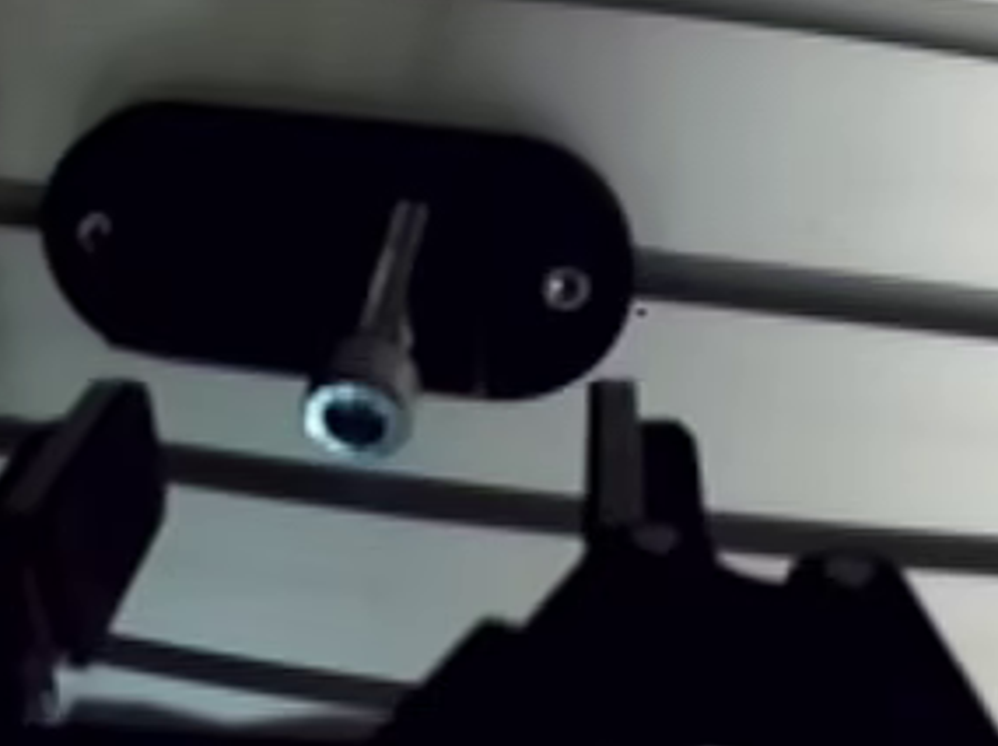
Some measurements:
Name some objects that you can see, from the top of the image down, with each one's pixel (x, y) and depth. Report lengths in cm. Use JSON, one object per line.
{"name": "black oval plate", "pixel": [190, 232], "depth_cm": 21.8}
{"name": "metal bolt", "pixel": [358, 404], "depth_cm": 18.4}

